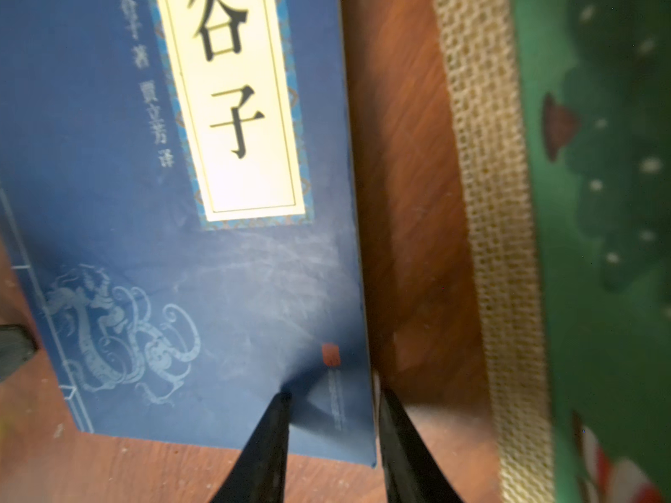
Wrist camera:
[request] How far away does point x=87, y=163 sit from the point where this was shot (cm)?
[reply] 9 cm
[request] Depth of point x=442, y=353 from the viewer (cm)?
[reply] 8 cm
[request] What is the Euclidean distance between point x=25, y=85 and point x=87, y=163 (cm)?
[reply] 3 cm
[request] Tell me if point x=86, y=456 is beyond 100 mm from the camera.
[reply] yep
